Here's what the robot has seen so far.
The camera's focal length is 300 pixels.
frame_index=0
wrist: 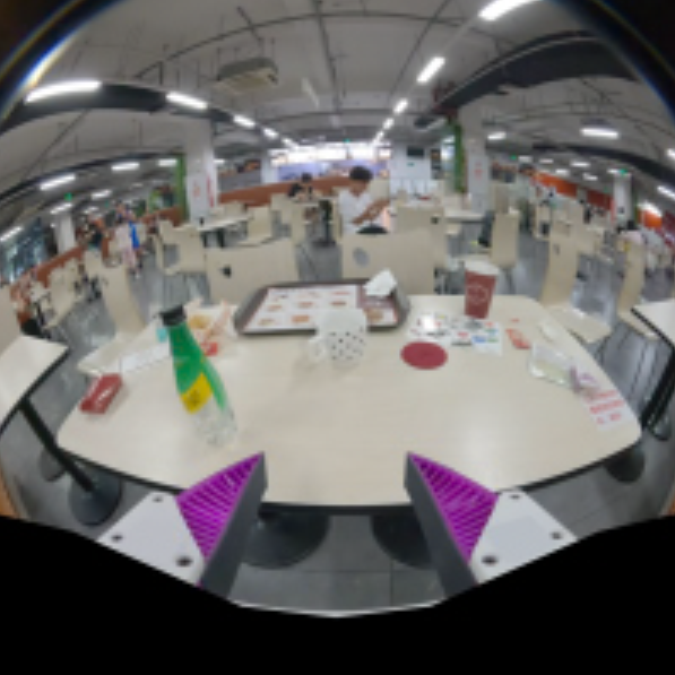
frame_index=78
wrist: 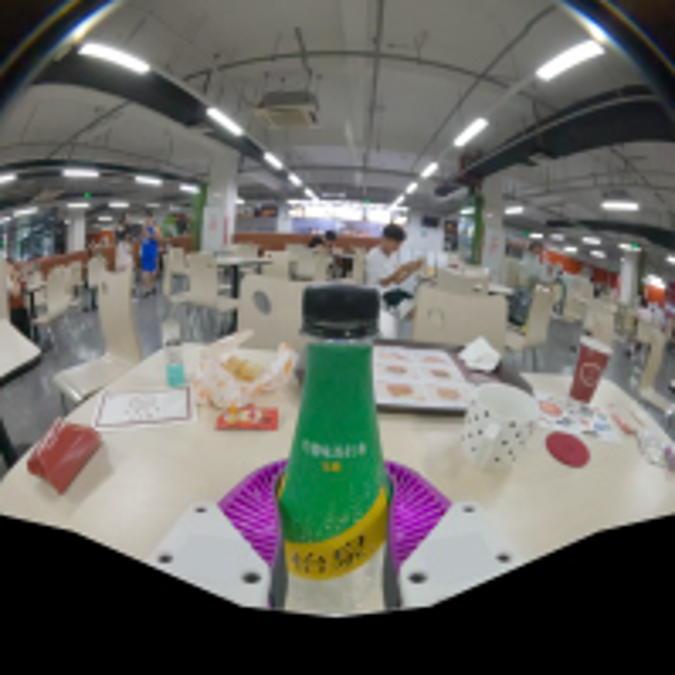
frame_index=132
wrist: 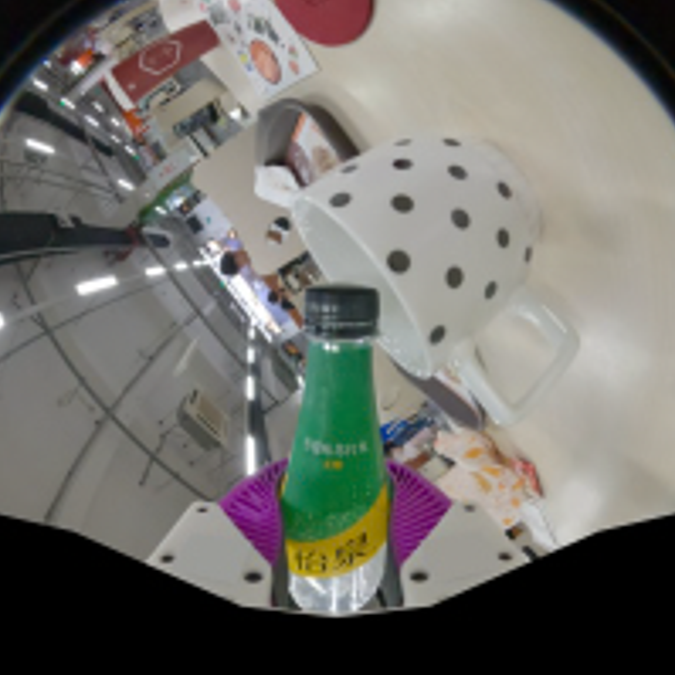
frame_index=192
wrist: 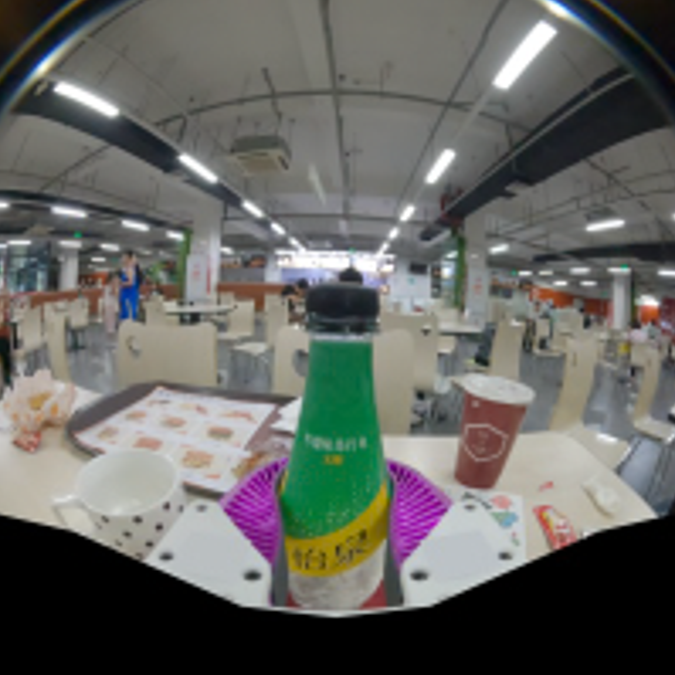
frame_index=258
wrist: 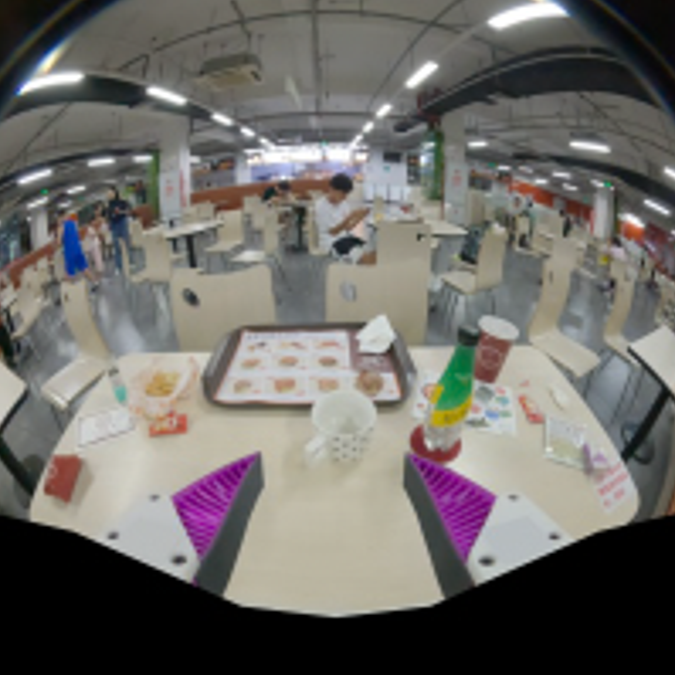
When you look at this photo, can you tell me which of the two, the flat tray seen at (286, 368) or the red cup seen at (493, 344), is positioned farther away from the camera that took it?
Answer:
the flat tray
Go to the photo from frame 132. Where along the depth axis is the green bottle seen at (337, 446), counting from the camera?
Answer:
around 9.4 cm
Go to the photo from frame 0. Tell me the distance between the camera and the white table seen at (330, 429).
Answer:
around 42.0 cm
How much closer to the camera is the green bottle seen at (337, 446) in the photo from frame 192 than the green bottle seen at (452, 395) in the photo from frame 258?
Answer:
27.9 cm
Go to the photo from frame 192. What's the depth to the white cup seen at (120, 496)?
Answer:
around 17.1 cm
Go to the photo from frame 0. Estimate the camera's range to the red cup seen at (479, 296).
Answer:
around 64.0 cm
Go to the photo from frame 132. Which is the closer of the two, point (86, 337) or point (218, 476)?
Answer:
point (86, 337)
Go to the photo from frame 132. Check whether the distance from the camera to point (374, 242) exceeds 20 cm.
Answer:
no
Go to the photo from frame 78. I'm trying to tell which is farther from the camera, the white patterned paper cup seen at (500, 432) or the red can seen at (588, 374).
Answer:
the red can
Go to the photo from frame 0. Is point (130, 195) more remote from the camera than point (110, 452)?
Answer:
yes
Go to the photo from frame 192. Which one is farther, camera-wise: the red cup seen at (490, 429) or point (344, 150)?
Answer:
point (344, 150)
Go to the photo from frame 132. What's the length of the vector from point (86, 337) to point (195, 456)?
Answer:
around 259.1 cm
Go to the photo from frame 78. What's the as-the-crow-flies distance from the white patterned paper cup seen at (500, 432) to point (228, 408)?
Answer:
around 34.8 cm
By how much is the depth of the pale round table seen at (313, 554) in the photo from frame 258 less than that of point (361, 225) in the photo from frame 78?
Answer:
733.3 cm
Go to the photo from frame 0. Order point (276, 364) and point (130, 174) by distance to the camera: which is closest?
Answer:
point (276, 364)
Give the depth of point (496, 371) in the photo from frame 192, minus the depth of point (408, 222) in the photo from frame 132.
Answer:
152.5 cm
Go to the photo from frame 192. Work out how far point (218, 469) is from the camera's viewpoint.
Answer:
around 30.2 cm
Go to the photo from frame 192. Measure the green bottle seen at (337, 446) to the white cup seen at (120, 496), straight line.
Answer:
around 22.5 cm
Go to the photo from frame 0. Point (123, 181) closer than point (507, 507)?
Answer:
no
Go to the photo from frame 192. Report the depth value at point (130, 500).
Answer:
around 17.8 cm
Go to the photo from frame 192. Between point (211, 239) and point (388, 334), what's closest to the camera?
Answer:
point (388, 334)
